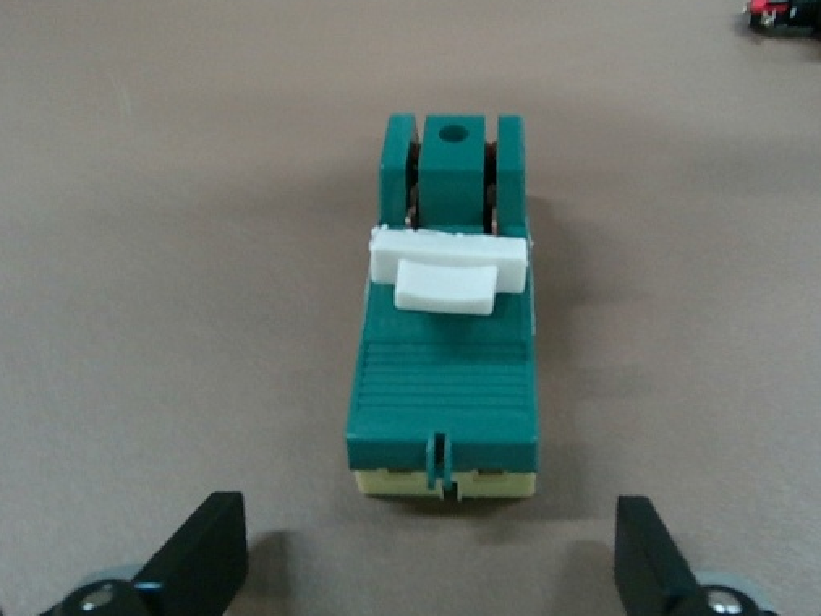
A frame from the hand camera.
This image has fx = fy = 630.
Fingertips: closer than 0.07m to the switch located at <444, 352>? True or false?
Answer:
true
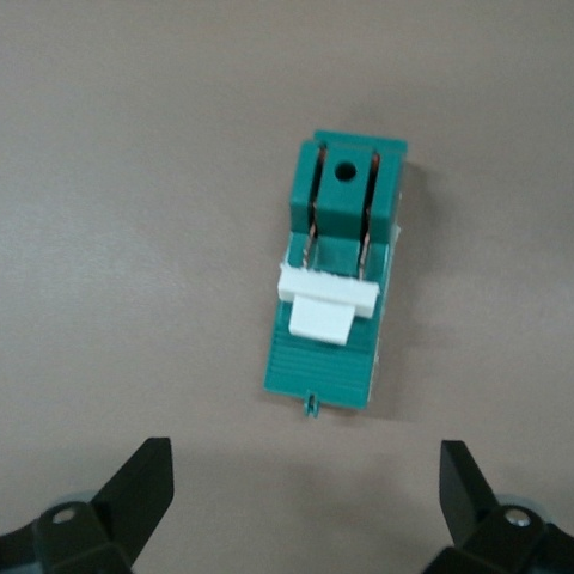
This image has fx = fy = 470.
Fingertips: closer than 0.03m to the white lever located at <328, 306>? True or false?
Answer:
false
